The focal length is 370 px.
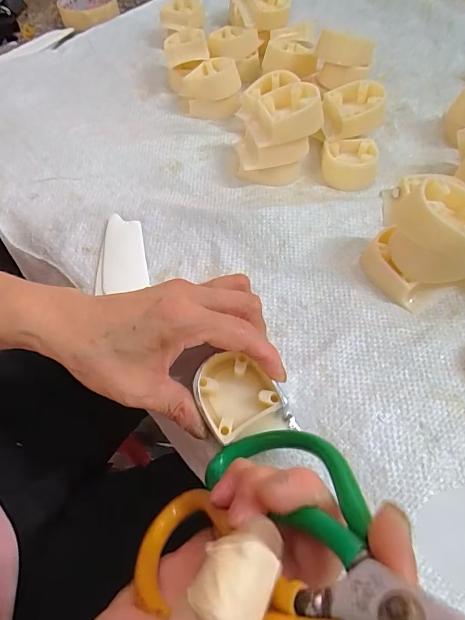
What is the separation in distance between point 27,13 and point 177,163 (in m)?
0.467

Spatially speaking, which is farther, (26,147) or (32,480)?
(26,147)

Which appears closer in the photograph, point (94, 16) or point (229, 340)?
point (229, 340)

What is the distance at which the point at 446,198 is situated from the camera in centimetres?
24.1

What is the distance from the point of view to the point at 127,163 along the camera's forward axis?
35.1cm

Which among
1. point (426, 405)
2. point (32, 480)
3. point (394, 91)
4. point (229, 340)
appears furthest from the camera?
point (394, 91)

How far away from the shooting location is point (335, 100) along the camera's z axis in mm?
345

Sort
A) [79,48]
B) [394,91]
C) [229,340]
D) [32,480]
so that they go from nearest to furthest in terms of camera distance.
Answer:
[229,340] < [32,480] < [394,91] < [79,48]

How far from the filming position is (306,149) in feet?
1.044

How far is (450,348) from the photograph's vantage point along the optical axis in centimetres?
24.2

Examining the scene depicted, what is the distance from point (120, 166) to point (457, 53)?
0.444 metres

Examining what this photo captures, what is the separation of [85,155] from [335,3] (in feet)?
1.568

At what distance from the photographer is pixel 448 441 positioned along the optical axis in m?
0.210

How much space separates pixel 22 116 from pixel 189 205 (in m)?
0.231

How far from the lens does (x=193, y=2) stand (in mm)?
452

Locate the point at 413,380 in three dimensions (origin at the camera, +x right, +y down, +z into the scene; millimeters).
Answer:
(113, 44, 230)

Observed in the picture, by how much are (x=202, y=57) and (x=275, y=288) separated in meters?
0.293

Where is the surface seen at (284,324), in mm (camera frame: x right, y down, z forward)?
(37, 10, 259)

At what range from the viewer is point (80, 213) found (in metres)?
0.324

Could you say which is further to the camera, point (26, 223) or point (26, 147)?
point (26, 147)

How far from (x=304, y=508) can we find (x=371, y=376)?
112 mm

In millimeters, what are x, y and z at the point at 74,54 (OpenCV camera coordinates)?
(-212, -343, 491)

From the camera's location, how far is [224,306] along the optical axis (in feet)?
0.686
